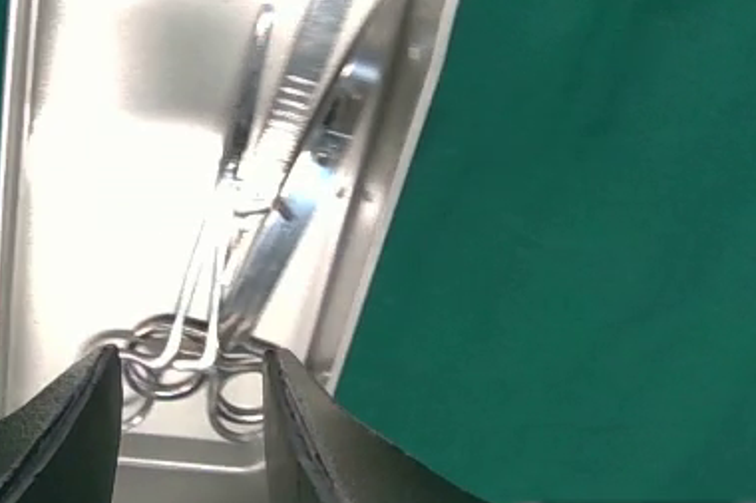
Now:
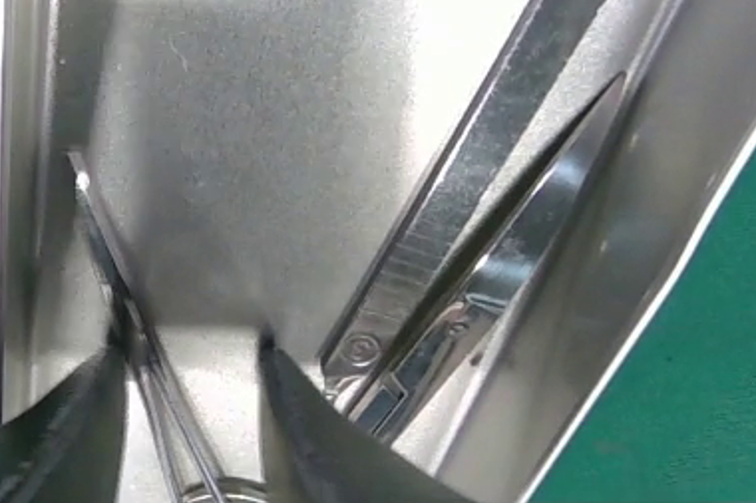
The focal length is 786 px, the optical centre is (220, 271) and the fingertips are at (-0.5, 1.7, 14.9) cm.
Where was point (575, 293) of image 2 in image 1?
[399, 107]
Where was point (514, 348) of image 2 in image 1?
[365, 177]
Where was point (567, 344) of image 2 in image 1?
[395, 152]
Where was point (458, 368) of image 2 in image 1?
[328, 203]
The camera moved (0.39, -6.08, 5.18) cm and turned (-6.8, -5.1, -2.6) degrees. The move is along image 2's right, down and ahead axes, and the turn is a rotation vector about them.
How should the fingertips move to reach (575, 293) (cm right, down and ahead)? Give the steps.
Same point in image 1: (399, 107)
Lens distortion: small
Corrected for the turn = (399, 107) rotated by (6.8, 5.1, 2.6) degrees = (492, 12)
Disparity in y = 12 - 293 = -281 px
Pixels from centre = 12 - 271 = -259 px
Depth = (focal length * move down - pixels from centre * move ahead) / disparity = (786 * (-6.08) - (-259) * 5.18) / (-281) = (-4778.88 - (-1341.62)) / (-281) = -3437.26 / (-281) = 12.2 cm
Right of the camera = (x - centre x) * depth / focal length = (575 - 220) * 12.2 / 786 = 5.5 cm
Down from the camera = (y - centre y) * depth / focal length = (293 - 271) * 12.2 / 786 = 0.3 cm
Offset = (right, down, depth) - fingertips = (5.5, 0.3, 12.2) - (-0.5, 1.7, 14.9) = (6.0, -1.4, -2.7) cm
Is that point where the fingertips would close? no
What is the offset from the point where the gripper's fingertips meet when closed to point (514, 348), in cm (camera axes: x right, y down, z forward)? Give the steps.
Same point in image 1: (365, 177)
Lens distortion: small
Corrected for the turn = (365, 177) rotated by (6.8, 5.1, 2.6) degrees = (449, 86)
Disparity in y = 86 - 348 = -262 px
Pixels from centre = 86 - 271 = -185 px
Depth = (focal length * move down - pixels from centre * move ahead) / disparity = (786 * (-6.08) - (-185) * 5.18) / (-262) = (-4778.88 - (-958.3)) / (-262) = -3820.58 / (-262) = 14.6 cm
Right of the camera = (x - centre x) * depth / focal length = (514 - 220) * 14.6 / 786 = 5.5 cm
Down from the camera = (y - centre y) * depth / focal length = (348 - 271) * 14.6 / 786 = 1.4 cm
Offset = (right, down, depth) - fingertips = (5.5, 1.4, 14.6) - (-0.5, 1.7, 14.9) = (6.0, -0.3, -0.3) cm
Is that point where the fingertips would close? no
